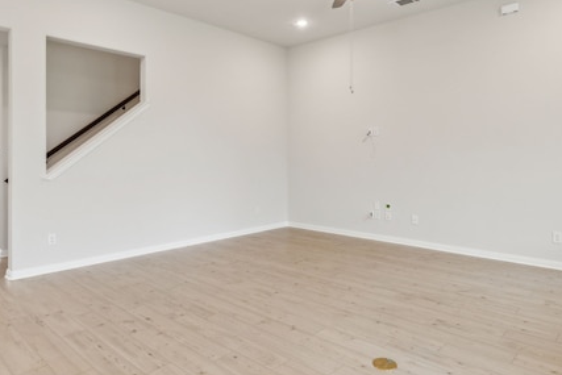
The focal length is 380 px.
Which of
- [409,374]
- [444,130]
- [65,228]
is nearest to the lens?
[409,374]

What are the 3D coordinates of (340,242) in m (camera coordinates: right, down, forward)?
(0.88, 0.81, 5.84)

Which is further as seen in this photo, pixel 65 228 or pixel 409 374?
pixel 65 228

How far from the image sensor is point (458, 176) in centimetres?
514

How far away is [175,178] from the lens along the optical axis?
5347mm

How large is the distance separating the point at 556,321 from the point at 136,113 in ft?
15.7

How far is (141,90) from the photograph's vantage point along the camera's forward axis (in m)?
4.96

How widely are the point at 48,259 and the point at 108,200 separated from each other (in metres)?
0.90

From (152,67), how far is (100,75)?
1.19 meters

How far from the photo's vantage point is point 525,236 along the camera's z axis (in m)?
4.66

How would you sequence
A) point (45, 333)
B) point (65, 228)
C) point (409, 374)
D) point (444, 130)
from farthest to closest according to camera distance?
point (444, 130) > point (65, 228) > point (45, 333) > point (409, 374)

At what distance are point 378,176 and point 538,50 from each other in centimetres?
254

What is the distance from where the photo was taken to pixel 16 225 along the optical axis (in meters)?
3.96

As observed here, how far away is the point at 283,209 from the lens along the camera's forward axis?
711cm

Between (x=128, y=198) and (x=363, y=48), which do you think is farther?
(x=363, y=48)

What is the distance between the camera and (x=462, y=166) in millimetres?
5097

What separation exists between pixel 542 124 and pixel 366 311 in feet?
10.3

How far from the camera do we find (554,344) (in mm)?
2736

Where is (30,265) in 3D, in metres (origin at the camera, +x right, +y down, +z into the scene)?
(-2.68, 0.82, 4.09)

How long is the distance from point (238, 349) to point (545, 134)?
414cm

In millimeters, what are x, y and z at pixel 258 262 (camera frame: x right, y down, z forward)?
(-279, 900, 4722)

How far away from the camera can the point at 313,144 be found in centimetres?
668

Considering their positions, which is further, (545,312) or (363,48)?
(363,48)
